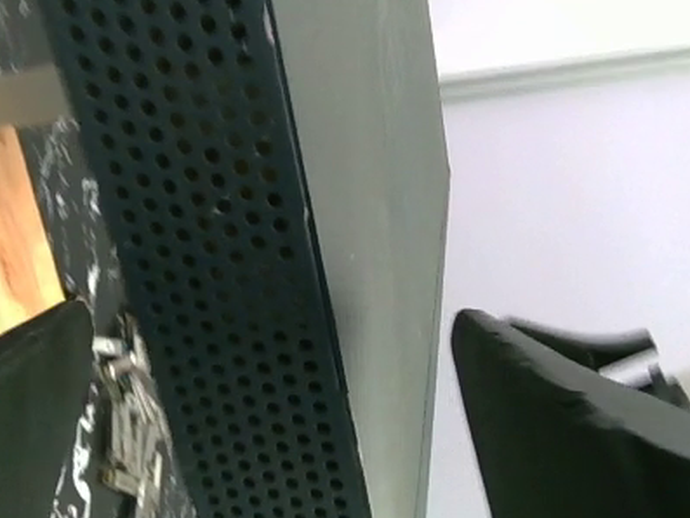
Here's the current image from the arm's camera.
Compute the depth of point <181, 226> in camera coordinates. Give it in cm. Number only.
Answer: 12.4
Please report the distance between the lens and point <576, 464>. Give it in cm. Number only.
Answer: 9.4
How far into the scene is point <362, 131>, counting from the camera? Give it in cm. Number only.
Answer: 18.0
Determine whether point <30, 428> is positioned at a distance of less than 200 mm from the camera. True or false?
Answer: true
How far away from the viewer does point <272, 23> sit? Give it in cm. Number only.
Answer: 10.7
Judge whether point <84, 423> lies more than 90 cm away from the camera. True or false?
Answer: false
